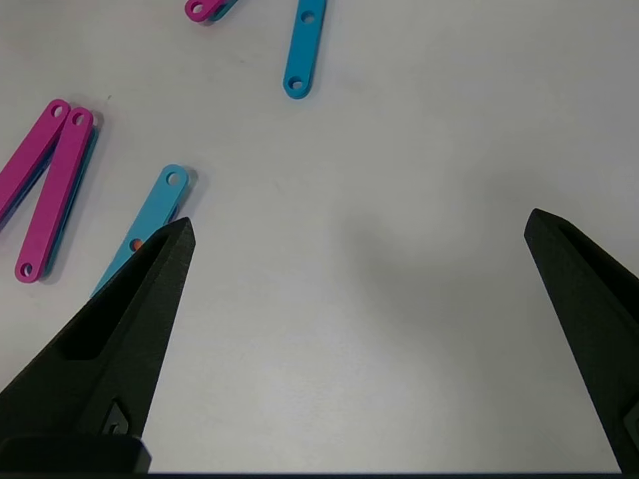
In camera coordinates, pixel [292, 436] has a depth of 0.255 m.
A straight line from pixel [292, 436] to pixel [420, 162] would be 0.185 m long.
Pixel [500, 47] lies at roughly 0.280 m from the camera.
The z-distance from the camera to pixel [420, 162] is 0.274 m.
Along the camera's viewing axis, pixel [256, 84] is 0.305 m out.
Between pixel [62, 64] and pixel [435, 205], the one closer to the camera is pixel [435, 205].
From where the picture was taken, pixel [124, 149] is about 0.314 m away.
